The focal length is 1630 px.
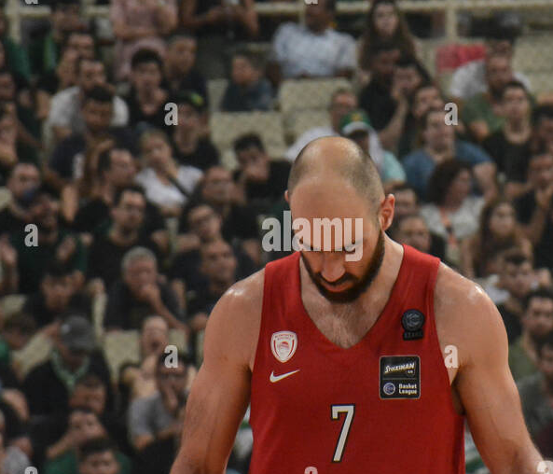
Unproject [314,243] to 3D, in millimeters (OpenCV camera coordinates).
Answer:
(75, 12, 3223)

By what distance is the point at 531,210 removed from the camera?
679cm

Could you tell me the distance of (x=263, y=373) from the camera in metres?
3.34

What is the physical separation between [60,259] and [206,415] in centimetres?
345

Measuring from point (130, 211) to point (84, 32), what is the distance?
0.98 m

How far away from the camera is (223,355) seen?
337 cm

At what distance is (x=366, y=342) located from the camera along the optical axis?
3303mm

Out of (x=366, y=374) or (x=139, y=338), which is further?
(x=139, y=338)

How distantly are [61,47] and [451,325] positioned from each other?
433 centimetres

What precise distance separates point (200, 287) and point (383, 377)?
3.40 meters

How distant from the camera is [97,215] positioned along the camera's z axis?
6.83 meters

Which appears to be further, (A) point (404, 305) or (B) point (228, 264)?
(B) point (228, 264)

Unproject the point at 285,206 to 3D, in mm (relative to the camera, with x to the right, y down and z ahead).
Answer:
(39, -125, 6764)

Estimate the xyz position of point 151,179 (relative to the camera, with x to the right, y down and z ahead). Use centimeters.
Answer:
(-53, -24, 696)

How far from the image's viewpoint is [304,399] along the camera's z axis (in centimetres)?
329

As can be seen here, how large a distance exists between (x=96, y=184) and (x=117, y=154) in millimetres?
158

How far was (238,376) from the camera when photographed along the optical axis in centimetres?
338

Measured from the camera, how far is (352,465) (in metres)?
3.27

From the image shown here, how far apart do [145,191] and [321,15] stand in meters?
1.20

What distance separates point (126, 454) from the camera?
20.6 feet
